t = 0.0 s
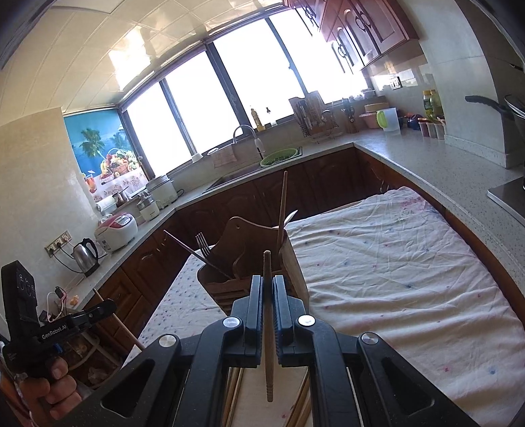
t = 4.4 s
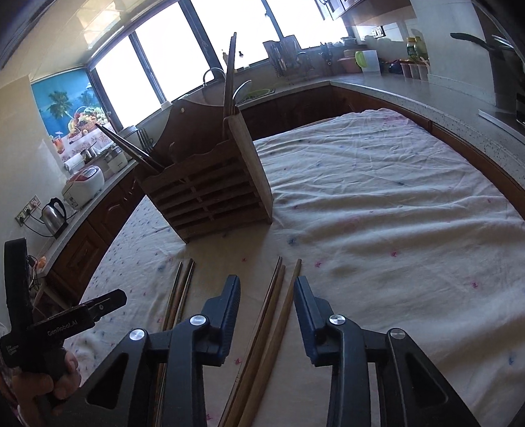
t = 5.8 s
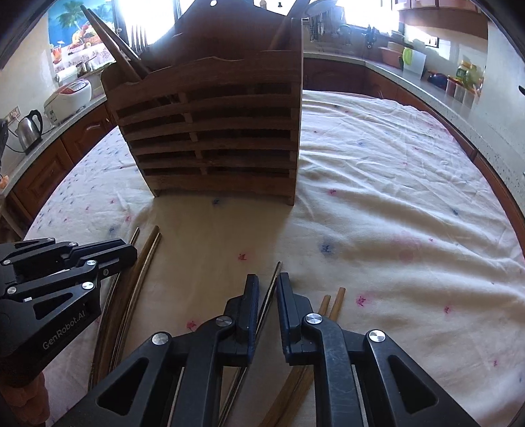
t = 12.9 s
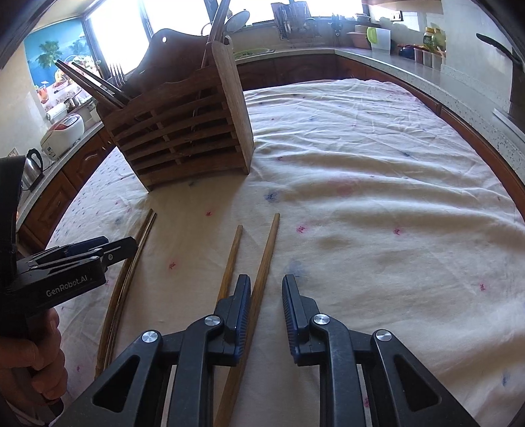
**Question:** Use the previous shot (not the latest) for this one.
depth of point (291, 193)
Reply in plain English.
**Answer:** The distance from the camera to point (291, 193) comes out to 0.16 meters.

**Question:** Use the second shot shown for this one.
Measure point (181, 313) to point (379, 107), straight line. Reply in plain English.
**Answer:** A straight line from point (181, 313) to point (379, 107) would be 0.74 meters long.

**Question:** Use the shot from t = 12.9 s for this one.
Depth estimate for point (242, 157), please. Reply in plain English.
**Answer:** The distance between the lens and point (242, 157) is 0.20 meters.

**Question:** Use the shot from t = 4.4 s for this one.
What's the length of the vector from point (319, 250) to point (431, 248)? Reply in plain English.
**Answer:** Taking depth into account, point (319, 250) and point (431, 248) are 0.12 meters apart.

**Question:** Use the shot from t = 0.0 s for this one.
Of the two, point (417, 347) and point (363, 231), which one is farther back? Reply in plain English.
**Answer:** Between point (417, 347) and point (363, 231), the object deeper in the scene is point (363, 231).

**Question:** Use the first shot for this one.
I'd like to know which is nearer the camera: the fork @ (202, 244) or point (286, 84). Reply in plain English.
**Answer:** Of the fork @ (202, 244) and point (286, 84), the one in front from the camera's view is the fork @ (202, 244).

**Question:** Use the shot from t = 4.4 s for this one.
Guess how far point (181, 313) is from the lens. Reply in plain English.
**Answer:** The camera sees point (181, 313) at a depth of 0.20 meters.

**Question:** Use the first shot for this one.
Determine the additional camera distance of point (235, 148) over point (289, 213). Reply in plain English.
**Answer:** Taking point (289, 213) as the reference, point (235, 148) is farther away by 0.40 meters.

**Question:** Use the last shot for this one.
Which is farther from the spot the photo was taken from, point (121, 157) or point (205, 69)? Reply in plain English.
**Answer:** Given point (121, 157) and point (205, 69), the farther one from the lens is point (121, 157).

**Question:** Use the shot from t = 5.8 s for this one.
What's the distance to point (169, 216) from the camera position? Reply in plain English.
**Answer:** Point (169, 216) has a depth from the camera of 0.17 meters.

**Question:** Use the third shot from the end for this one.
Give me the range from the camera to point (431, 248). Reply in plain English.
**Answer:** Along the camera's viewing axis, point (431, 248) is 0.14 meters out.

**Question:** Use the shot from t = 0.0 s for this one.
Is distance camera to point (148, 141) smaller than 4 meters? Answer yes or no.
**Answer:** Yes.

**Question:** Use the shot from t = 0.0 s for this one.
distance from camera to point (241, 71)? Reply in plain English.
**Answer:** The distance from the camera to point (241, 71) is 1.70 meters.

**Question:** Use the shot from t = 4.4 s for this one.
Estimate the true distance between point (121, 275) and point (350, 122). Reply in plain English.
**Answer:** The estimated distance from point (350, 122) to point (121, 275) is 0.58 meters.

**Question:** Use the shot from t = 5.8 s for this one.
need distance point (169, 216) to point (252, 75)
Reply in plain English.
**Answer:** The real-world distance between point (169, 216) and point (252, 75) is approximately 0.13 meters.

